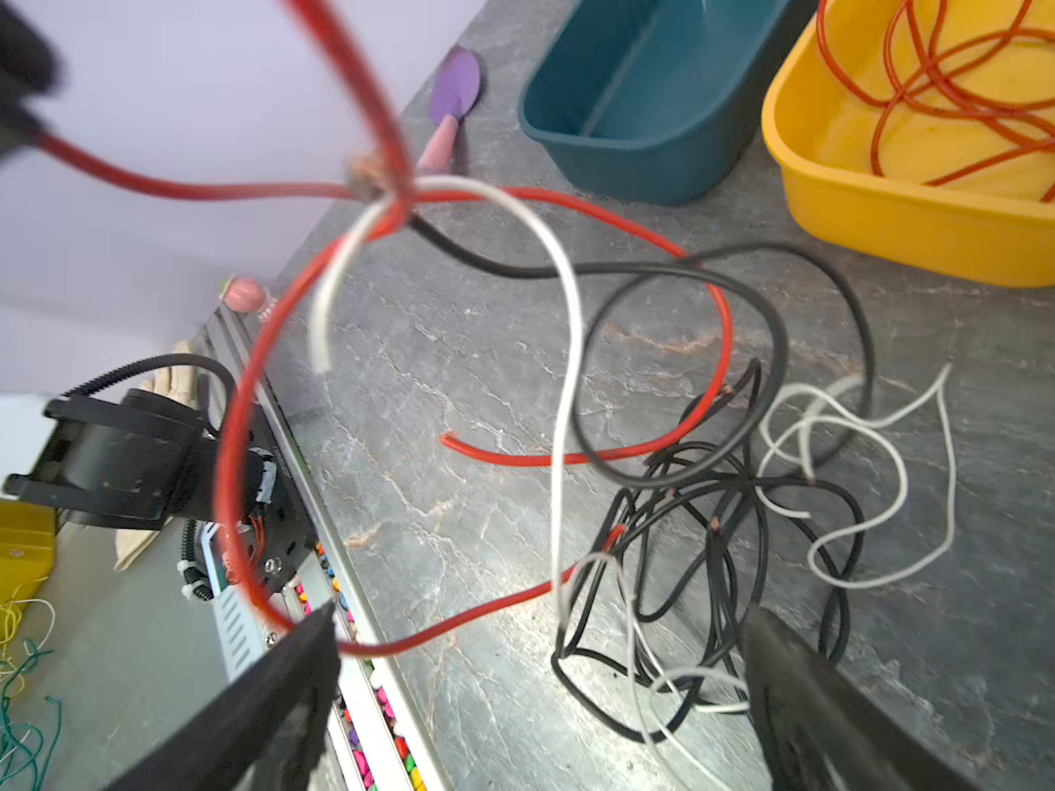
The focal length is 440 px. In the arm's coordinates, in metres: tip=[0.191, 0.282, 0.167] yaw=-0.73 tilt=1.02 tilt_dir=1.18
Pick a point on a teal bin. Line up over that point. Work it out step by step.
Teal bin: pixel (644, 94)
Where the gripper would land: (685, 625)
Offset right in the image ≈ 0.024 m (as if seen from straight overhead; perspective puts the point's pixel left of the landing spot)
Offset up in the image ≈ 0.358 m
Image right, in the arm's axes = (cos(yaw), sin(yaw)) = (cos(-0.73), sin(-0.73)) = (0.745, -0.667)
Image up, in the arm's axes = (-sin(yaw), cos(yaw)) = (0.667, 0.745)
Move = offset right * image right + offset up * image up = 0.024 * (0.745, -0.667) + 0.358 * (0.667, 0.745) = (0.257, 0.251) m
Target = tip + move = (0.191, 0.282) + (0.257, 0.251) = (0.448, 0.533) m
Length of the move = sqrt(0.257^2 + 0.251^2) = 0.359 m
Lined up before the move (within 0.02 m)? 0.359 >= 0.02, so no
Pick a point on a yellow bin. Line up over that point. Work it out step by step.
Yellow bin: pixel (974, 229)
Where the gripper would land: (685, 625)
Offset right in the image ≈ 0.142 m
Offset up in the image ≈ 0.130 m
Image right, in the arm's axes = (cos(yaw), sin(yaw)) = (cos(-0.73), sin(-0.73)) = (0.745, -0.667)
Image up, in the arm's axes = (-sin(yaw), cos(yaw)) = (0.667, 0.745)
Move = offset right * image right + offset up * image up = 0.142 * (0.745, -0.667) + 0.130 * (0.667, 0.745) = (0.193, 0.002) m
Target = tip + move = (0.191, 0.282) + (0.193, 0.002) = (0.384, 0.284) m
Length of the move = sqrt(0.193^2 + 0.002^2) = 0.193 m
Lined up before the move (within 0.02 m)? 0.193 >= 0.02, so no
